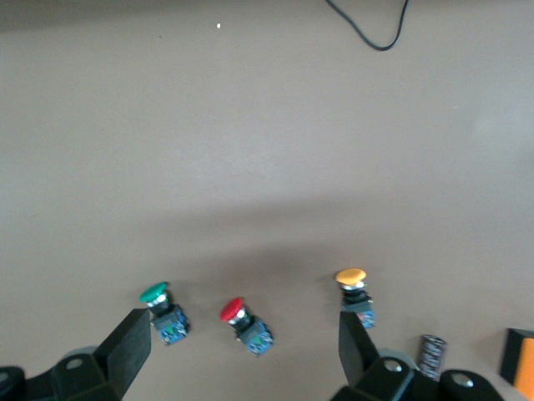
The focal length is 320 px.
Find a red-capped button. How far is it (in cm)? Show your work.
Location: (229, 312)
Edges: (222, 320), (241, 298)
Span in the image = √((241 − 222)² + (320 − 298)²) = 29 px
True span ≈ 3.7 cm
Depth = focal length × true span / span in the image = 320 × 3.7 / 29 = 40.8 cm
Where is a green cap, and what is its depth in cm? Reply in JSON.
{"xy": [156, 290], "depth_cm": 43.4}
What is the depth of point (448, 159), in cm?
46.5
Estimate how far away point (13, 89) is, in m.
0.43
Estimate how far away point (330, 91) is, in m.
0.45
